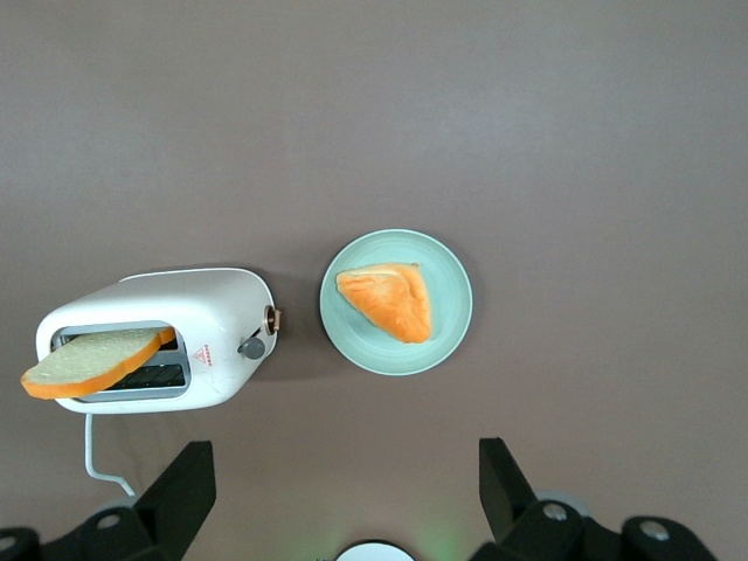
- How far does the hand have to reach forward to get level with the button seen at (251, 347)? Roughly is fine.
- 13 inches
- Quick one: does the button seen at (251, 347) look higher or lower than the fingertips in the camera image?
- higher
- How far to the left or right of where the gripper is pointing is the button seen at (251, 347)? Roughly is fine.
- 5 inches to the left
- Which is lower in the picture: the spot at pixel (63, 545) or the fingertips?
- the spot at pixel (63, 545)
